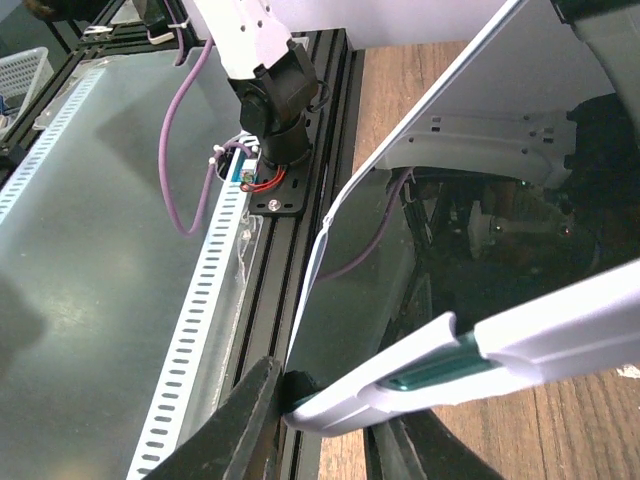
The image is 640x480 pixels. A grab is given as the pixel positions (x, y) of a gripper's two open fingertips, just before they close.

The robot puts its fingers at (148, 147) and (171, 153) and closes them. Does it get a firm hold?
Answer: No

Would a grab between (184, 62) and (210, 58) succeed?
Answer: No

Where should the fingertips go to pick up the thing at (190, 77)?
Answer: [[177, 117], [202, 117]]

